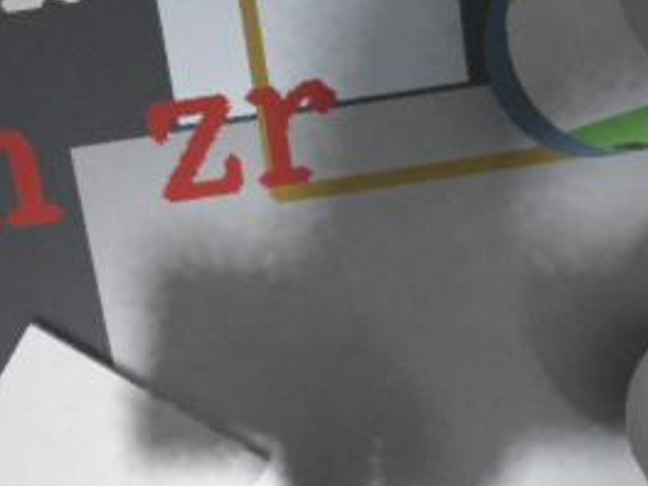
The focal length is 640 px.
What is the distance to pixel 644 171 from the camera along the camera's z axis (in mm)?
130

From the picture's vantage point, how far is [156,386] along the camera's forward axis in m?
0.13

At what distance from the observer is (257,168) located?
0.423ft

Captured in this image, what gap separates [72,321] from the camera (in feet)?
0.42
